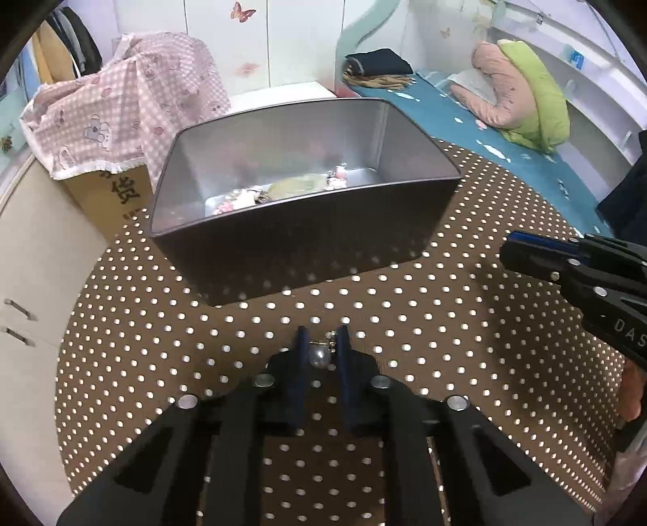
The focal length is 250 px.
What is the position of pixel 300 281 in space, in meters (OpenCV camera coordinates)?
(-0.014, 0.006, 0.141)

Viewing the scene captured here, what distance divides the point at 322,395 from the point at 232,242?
0.086 meters

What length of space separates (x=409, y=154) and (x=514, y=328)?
13.9cm

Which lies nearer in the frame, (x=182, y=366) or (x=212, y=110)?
(x=182, y=366)

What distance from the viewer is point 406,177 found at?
155 mm

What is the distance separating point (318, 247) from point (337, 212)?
0.074 ft

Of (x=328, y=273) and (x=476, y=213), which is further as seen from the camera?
(x=476, y=213)

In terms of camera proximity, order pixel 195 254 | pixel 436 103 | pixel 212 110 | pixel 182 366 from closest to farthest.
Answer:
pixel 195 254 → pixel 182 366 → pixel 212 110 → pixel 436 103

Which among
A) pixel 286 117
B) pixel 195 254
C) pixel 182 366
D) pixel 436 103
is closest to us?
pixel 195 254

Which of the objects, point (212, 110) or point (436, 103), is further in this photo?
point (436, 103)

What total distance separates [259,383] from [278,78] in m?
1.525

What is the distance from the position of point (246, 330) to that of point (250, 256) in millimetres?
48

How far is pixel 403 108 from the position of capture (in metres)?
0.900

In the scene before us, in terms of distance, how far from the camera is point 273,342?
13.1cm

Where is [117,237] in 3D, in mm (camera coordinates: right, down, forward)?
(-187, -31, 167)

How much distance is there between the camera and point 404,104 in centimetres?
92.3

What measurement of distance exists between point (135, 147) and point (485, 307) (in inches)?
30.97

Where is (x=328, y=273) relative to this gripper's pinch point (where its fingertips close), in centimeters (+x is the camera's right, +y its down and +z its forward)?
(0.2, -3.4, 1.2)

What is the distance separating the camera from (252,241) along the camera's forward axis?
0.334 feet

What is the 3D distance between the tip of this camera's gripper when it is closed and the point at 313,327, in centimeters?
0.9

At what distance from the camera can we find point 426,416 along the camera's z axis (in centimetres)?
6.3

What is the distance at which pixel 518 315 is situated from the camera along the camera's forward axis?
0.452 ft

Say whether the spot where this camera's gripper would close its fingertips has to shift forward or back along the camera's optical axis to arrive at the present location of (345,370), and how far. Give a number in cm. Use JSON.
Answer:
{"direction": "back", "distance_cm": 4.5}

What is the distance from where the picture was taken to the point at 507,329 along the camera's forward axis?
133 mm

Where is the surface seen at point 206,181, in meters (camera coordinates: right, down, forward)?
(-0.087, -0.066, 0.161)

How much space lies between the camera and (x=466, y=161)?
8.87 inches

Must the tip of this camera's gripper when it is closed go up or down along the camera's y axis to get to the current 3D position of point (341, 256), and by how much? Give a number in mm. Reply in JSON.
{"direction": "up", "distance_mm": 42}
